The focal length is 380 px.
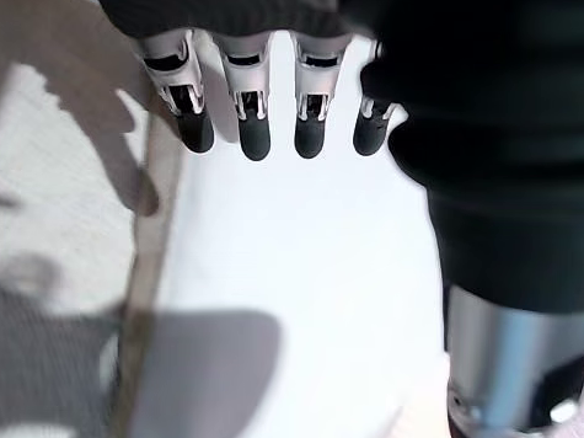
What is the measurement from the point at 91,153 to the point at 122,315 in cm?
11.3

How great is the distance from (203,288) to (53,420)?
0.135m

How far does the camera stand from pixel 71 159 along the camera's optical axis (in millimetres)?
235

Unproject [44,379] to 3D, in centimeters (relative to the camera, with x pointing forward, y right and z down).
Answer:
(23.5, -16.2, 10.5)

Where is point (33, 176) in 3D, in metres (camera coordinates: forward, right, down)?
(0.223, -0.154, -0.025)

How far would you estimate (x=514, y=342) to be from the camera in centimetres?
7.5

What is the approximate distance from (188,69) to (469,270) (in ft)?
0.347

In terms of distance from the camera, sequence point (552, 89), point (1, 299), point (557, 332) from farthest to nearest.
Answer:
1. point (1, 299)
2. point (557, 332)
3. point (552, 89)

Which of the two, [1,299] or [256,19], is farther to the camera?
[1,299]

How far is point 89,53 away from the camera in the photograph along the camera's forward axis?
0.238m

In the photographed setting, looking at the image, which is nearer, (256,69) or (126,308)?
(256,69)

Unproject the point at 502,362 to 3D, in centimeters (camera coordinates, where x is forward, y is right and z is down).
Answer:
(7.8, 4.2, 2.9)

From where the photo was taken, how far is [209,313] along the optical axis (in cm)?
30.2

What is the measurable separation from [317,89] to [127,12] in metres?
0.094

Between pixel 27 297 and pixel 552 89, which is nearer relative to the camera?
pixel 552 89

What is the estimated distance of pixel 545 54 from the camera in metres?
0.050

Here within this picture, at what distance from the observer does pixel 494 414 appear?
3.33 inches

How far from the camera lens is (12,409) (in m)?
0.226

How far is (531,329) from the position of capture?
72 millimetres

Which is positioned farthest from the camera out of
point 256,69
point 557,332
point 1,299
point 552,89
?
point 1,299

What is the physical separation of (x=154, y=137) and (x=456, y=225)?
0.229 meters

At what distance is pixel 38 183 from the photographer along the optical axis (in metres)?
0.224

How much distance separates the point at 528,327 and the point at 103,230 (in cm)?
24.3
